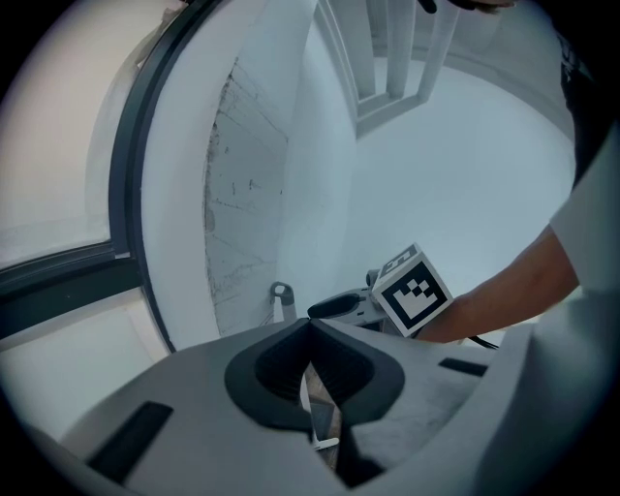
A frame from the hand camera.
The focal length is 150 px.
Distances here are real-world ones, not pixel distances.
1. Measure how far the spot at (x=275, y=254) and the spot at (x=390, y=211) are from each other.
39.1 inches.
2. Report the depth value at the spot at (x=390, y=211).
36.6 inches.
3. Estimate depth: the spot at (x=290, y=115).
6.0 inches.
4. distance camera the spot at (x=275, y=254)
7.8 inches.
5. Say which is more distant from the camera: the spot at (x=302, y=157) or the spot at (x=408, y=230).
The spot at (x=408, y=230).
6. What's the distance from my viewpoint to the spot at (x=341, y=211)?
31.2 inches.
